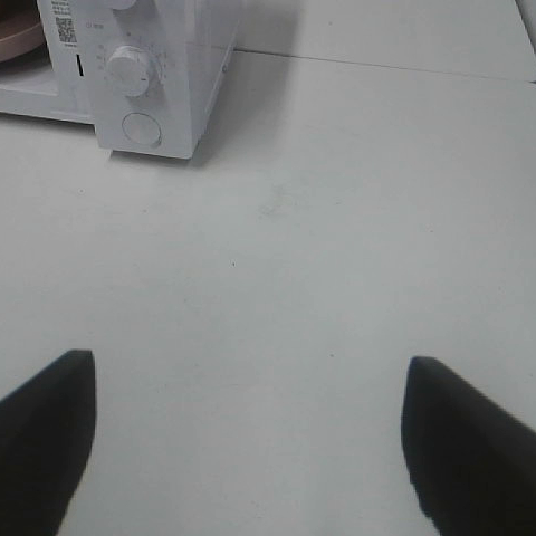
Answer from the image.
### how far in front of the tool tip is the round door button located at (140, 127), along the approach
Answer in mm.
418

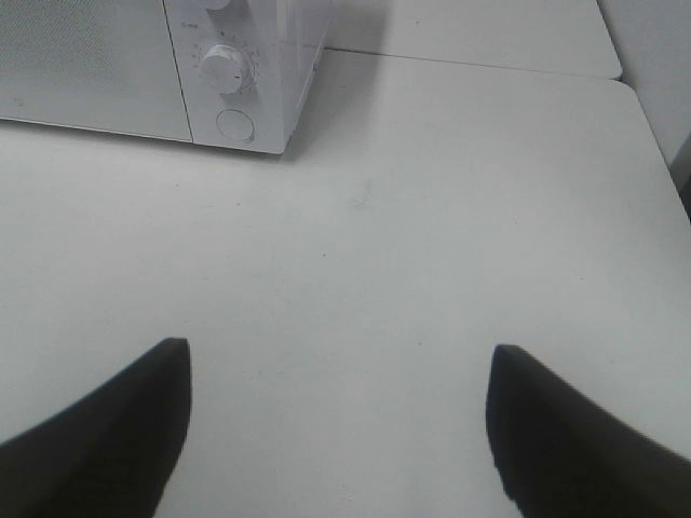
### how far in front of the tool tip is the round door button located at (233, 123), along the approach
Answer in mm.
418

